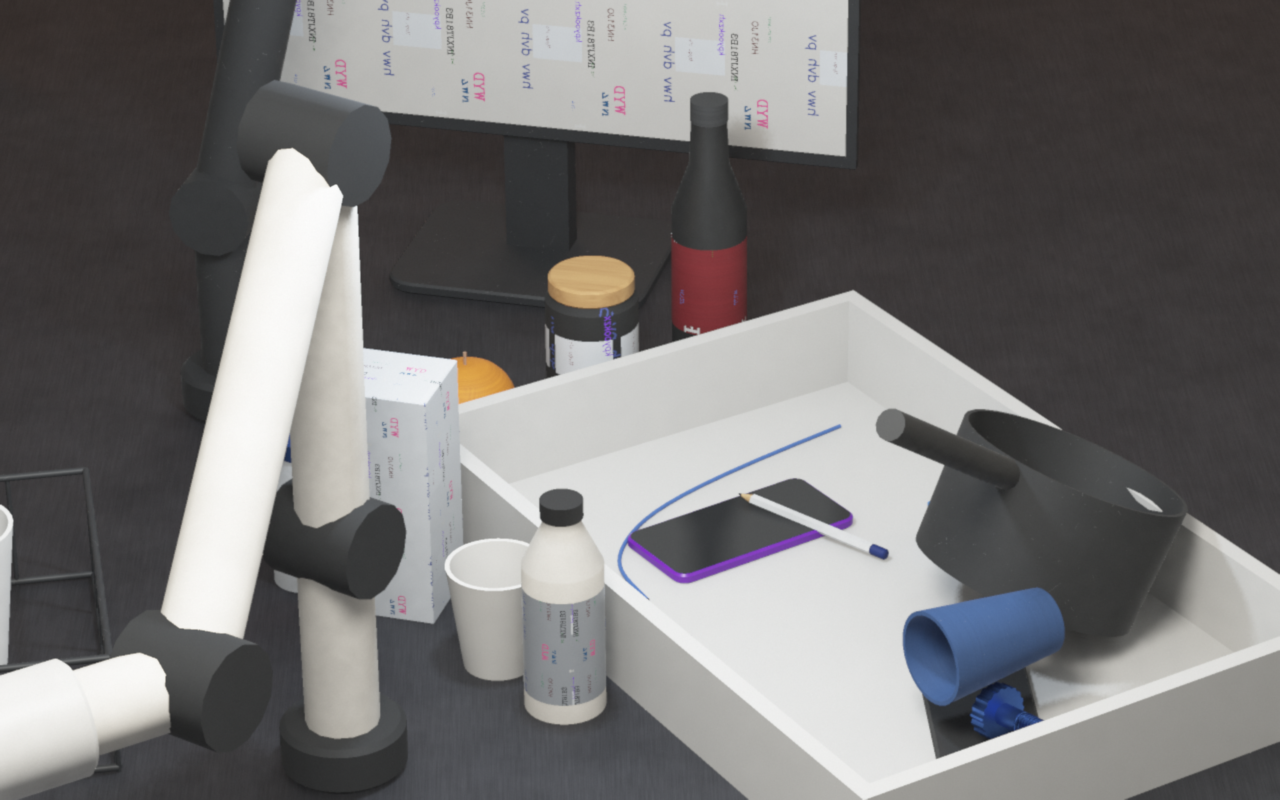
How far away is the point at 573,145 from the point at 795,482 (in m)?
0.47

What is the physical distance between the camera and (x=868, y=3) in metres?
3.85

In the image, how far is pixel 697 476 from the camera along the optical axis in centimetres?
301.1

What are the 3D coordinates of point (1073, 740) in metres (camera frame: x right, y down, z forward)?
(0.282, 0.222, 2.574)

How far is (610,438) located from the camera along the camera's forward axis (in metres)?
3.04

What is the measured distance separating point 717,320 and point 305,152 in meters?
0.76

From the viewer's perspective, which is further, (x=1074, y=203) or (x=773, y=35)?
(x=1074, y=203)

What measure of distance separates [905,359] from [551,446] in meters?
0.28

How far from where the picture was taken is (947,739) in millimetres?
2670

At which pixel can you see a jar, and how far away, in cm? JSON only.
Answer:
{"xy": [589, 314], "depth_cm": 303.8}

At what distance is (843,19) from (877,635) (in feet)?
1.96

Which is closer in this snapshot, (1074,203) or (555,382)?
(555,382)

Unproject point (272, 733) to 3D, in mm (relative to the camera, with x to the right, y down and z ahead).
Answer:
(-251, 228, 2704)

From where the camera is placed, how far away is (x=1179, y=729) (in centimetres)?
262.5

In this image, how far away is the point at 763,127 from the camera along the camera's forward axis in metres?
3.23

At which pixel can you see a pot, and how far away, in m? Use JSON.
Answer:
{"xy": [1041, 517], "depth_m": 2.702}

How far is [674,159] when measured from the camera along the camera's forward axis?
353.1 centimetres

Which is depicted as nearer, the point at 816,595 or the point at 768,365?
the point at 816,595

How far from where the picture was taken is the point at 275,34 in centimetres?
295.1
